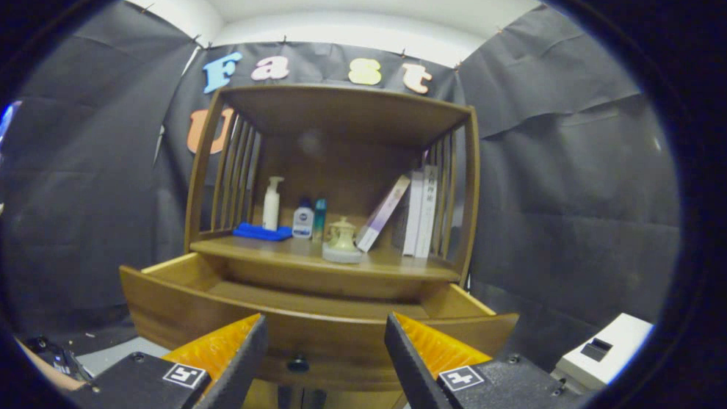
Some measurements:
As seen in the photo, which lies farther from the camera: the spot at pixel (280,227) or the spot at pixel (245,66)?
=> The spot at pixel (245,66).
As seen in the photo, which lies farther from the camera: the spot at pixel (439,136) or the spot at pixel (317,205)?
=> The spot at pixel (317,205).
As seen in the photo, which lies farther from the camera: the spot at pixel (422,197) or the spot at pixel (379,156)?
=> The spot at pixel (379,156).
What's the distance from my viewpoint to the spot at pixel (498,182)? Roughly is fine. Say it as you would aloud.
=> Thirty-eight inches.
